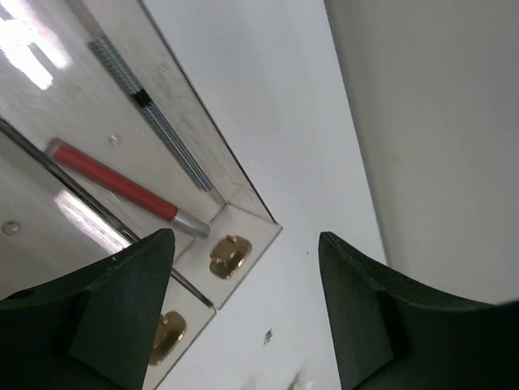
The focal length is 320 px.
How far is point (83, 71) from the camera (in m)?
0.18
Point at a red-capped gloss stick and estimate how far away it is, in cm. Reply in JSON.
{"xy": [63, 153], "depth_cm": 17.8}
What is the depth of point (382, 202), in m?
0.53
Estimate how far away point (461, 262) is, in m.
0.52
